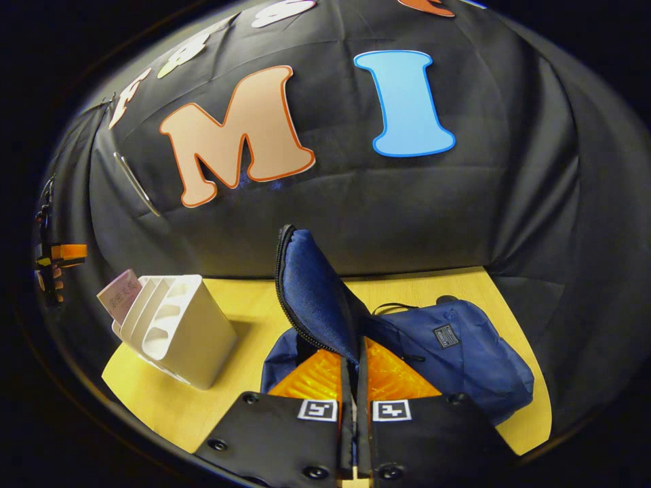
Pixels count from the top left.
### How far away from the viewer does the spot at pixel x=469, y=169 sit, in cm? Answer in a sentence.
In this image, the depth of the spot at pixel x=469, y=169 is roughly 33.5 centimetres.

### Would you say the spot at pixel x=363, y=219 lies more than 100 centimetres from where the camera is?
no

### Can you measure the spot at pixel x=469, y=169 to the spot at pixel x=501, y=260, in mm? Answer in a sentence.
Taking depth into account, the spot at pixel x=469, y=169 and the spot at pixel x=501, y=260 are 291 millimetres apart.

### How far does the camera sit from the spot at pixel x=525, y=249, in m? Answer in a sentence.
The distance from the camera to the spot at pixel x=525, y=249 is 0.371 metres.

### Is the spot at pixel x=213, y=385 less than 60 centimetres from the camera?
yes

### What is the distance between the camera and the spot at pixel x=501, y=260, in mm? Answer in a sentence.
The spot at pixel x=501, y=260 is at a depth of 423 millimetres.

